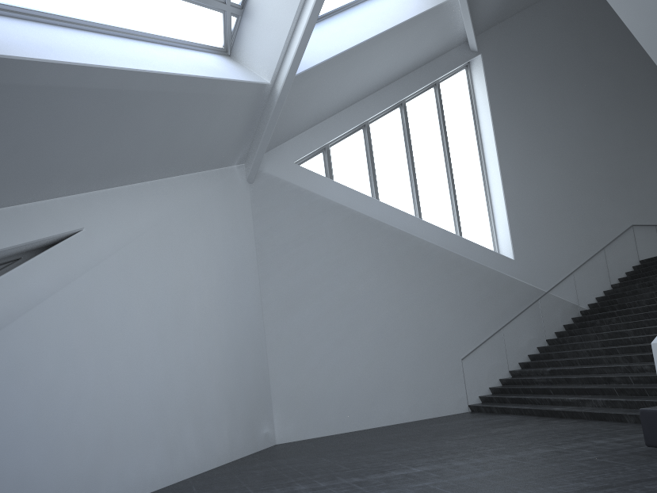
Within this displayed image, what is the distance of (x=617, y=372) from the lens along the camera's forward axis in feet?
46.1

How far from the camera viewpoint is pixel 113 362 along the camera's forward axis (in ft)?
30.7

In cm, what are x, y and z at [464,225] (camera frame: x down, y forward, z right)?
(-56, 1913, 367)

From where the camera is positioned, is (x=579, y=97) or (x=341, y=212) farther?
(x=579, y=97)

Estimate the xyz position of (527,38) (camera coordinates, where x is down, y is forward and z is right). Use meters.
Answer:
(-6.12, 21.08, 5.85)

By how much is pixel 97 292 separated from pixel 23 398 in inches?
78.4

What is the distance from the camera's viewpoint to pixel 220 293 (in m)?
13.0

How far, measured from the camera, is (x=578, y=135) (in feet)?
70.1

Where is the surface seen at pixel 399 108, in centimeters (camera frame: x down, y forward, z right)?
(-365, 1873, 188)

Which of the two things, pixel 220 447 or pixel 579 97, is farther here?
pixel 579 97

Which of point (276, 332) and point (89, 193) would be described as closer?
point (89, 193)

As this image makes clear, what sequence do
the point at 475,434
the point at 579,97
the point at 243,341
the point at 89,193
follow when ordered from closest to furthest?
the point at 89,193, the point at 475,434, the point at 243,341, the point at 579,97

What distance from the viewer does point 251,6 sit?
13017 mm

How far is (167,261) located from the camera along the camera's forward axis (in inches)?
442

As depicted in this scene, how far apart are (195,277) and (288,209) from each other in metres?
4.08

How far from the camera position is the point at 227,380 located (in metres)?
12.7

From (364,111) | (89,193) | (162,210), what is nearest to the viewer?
(89,193)

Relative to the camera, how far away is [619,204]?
21.7 m

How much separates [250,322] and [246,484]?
4949mm

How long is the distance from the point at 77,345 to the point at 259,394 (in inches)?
230

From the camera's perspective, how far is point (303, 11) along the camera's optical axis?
12.7 metres

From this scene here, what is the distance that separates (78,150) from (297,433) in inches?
320

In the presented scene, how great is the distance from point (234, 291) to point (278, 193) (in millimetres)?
2948
